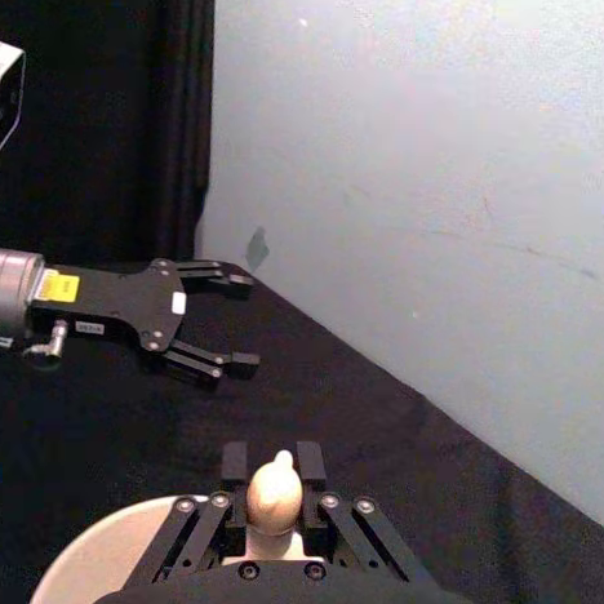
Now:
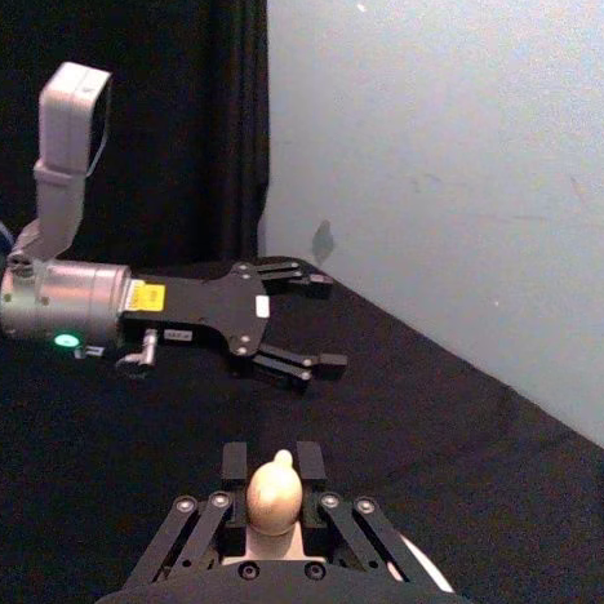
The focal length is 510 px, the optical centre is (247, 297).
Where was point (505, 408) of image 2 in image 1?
[416, 415]
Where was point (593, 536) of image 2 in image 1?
[483, 535]
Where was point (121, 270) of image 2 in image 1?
[34, 258]
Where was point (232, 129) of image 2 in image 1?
[174, 131]
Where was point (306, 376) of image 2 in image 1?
[217, 373]
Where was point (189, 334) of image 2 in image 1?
[101, 327]
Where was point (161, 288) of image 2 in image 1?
[75, 279]
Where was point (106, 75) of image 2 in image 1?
[19, 52]
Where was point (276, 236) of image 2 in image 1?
[213, 240]
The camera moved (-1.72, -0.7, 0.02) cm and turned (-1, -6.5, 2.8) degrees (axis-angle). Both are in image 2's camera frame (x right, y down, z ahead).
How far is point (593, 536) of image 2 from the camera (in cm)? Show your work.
In image 1: (483, 535)
Lens distortion: small
With the camera's turn undone = (483, 535) rotated by (1, 6.5, -2.8) degrees = (567, 525)
Disparity in x = 567 − 593 = -26 px
Pixels from centre = 567 − 247 = 320 px
Depth = (focal length × move right − pixels from centre × move ahead) / disparity = (510 × (-1.72) − 320 × 0.02) / (-26) = (-877.2 − 6.4) / (-26) = -883.6 / (-26) = 34.0 cm
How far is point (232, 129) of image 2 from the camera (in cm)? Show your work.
In image 1: (174, 131)
Lens distortion: small
With the camera's turn undone = (174, 131) rotated by (1, 6.5, -2.8) degrees = (224, 125)
Disparity in x = 224 − 232 = -8 px, too small to triangulate
Depth by eye ≈ 90.9 cm
